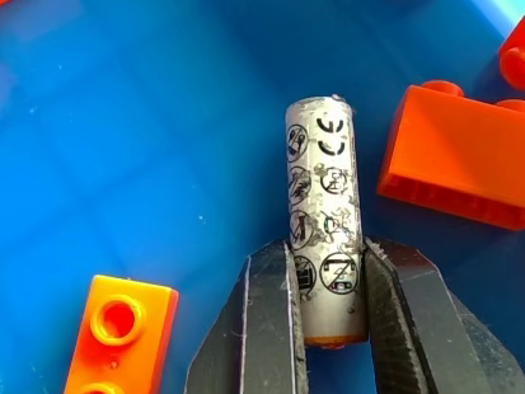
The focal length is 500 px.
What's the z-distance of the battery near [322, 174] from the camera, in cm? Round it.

Close to 10 cm.

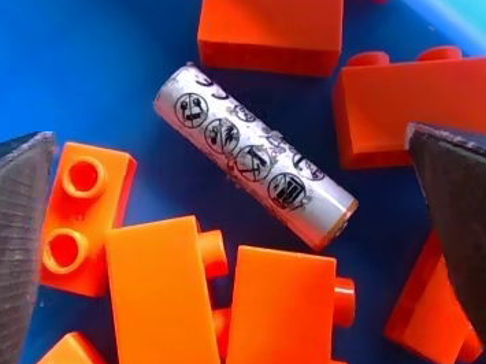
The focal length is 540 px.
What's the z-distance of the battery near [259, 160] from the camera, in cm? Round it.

Close to 11 cm.

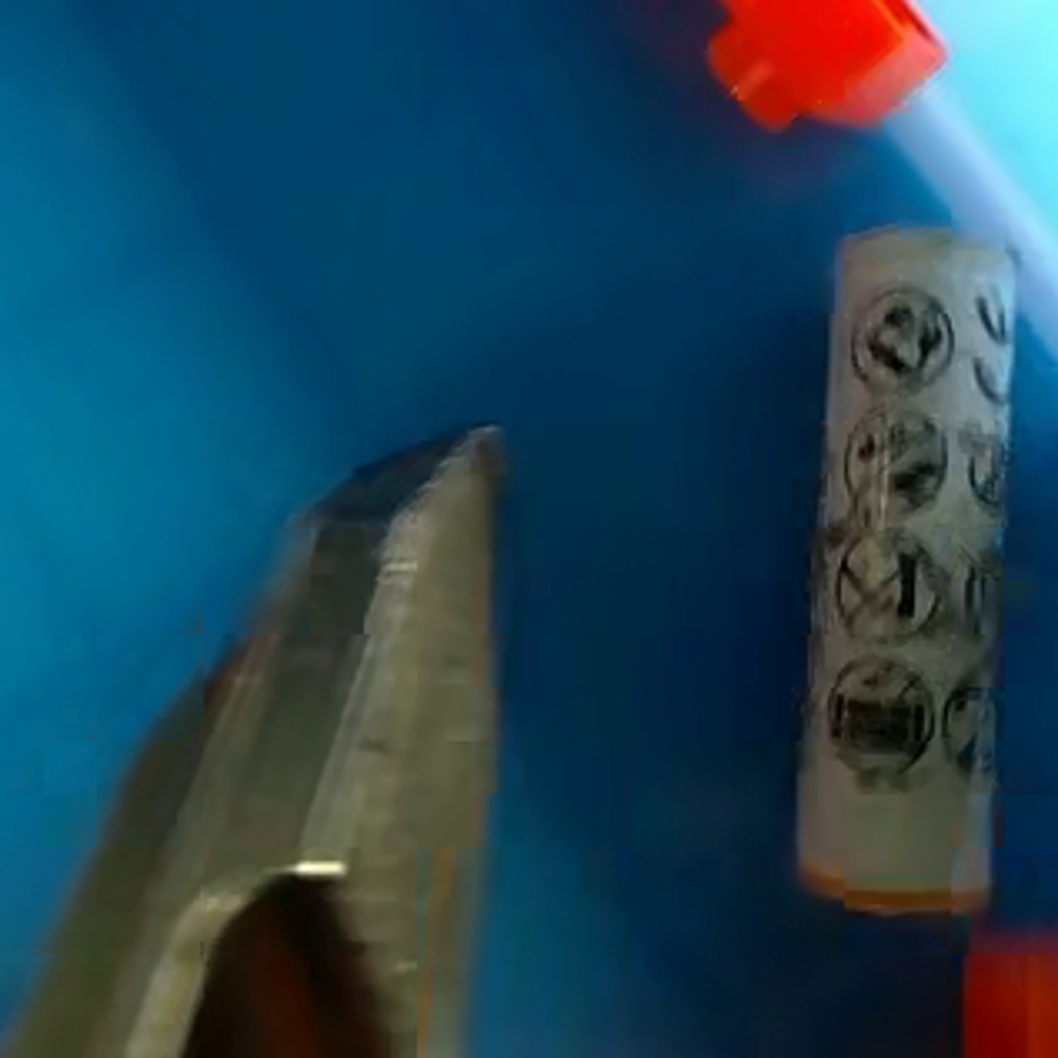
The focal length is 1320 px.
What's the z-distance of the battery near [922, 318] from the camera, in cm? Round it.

Close to 10 cm.

